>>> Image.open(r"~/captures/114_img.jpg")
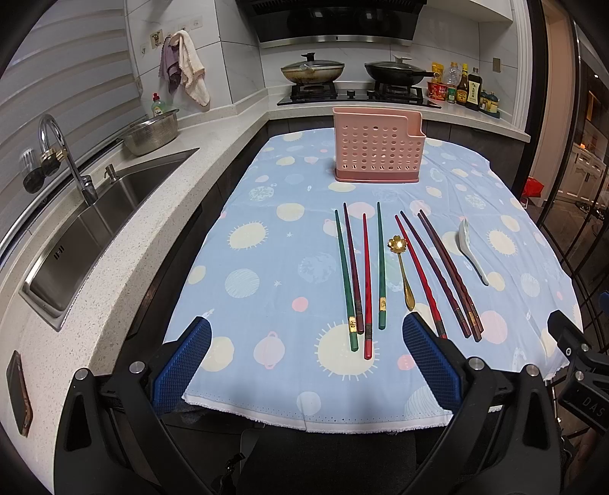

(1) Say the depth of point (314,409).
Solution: 184 millimeters
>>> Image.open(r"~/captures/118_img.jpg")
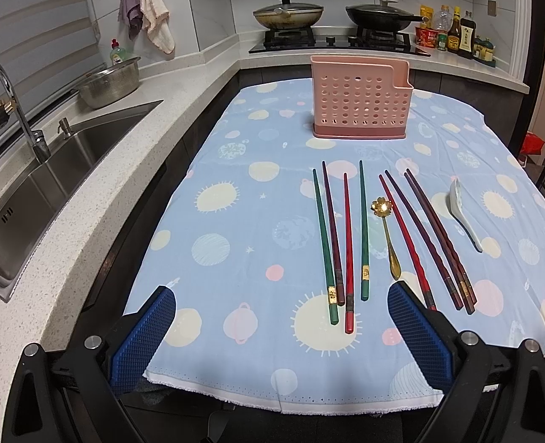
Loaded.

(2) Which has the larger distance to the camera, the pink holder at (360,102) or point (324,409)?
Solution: the pink holder at (360,102)
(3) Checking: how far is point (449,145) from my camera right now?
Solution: 413 millimeters
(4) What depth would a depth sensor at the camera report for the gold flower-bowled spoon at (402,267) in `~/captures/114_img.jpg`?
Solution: 299 millimeters
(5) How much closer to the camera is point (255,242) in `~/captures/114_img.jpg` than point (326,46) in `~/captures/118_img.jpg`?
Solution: 481 millimeters
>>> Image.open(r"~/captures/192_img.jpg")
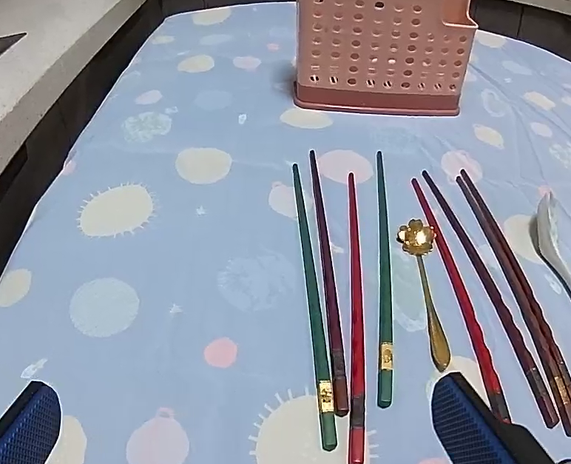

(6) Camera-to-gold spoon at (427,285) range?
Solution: 301 millimeters
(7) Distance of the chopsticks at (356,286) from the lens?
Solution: 296 millimeters
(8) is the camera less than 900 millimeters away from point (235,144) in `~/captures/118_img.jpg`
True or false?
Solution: true
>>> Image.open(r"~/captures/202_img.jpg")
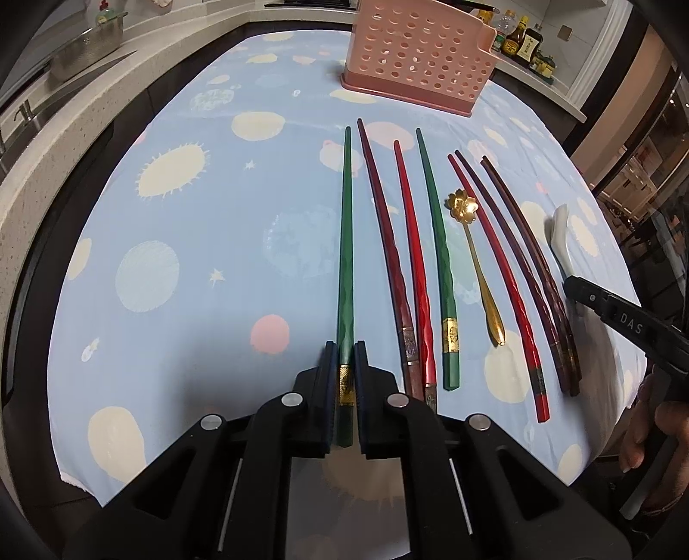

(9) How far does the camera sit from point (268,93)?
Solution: 229 millimeters
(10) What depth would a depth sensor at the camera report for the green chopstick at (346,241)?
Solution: 157 millimeters
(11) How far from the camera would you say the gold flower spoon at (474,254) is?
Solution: 172 millimeters
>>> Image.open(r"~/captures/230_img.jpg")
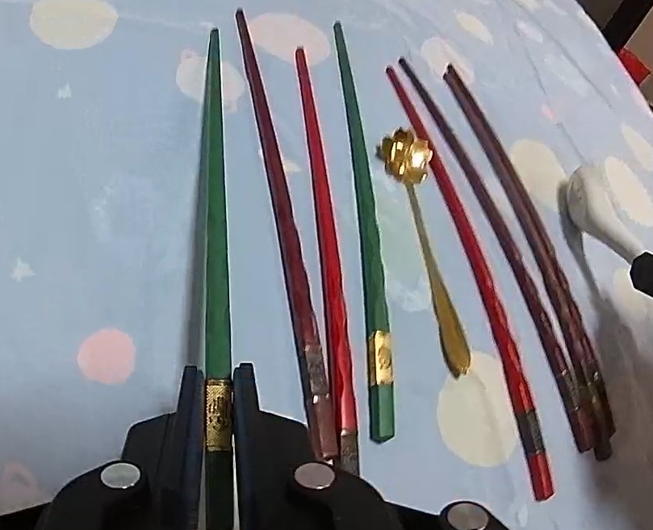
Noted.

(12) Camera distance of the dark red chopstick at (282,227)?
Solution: 196 millimeters
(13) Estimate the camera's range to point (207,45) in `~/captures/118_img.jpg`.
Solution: 855 millimeters
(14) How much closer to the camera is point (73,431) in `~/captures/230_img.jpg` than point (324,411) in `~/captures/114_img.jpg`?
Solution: 48 millimeters
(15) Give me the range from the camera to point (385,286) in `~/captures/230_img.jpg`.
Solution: 202 millimeters
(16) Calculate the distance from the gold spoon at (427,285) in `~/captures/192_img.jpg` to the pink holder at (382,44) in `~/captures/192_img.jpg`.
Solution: 244 millimeters
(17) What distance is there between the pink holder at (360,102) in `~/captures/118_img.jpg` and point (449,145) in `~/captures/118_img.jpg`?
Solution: 209 millimeters
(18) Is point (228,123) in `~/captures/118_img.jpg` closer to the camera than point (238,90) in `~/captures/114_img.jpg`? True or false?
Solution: true
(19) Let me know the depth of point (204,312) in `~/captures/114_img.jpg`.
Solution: 276 millimeters
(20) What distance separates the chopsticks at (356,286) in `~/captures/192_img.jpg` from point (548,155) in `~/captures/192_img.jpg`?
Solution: 295 millimeters
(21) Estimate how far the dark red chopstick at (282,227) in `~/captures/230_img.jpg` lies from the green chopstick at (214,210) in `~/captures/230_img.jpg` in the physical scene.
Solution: 28 millimeters
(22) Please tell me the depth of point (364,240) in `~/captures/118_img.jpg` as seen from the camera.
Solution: 291 millimeters
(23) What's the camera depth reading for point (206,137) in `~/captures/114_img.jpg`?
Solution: 660 millimeters
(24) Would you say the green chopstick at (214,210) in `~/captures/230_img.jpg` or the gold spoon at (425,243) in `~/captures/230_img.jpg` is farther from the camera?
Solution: the gold spoon
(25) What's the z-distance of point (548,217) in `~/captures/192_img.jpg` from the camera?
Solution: 338 millimeters
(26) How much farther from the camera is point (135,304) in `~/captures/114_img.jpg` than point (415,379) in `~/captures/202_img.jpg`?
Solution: 124 millimeters
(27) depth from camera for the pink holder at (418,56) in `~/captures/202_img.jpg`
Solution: 214 millimeters
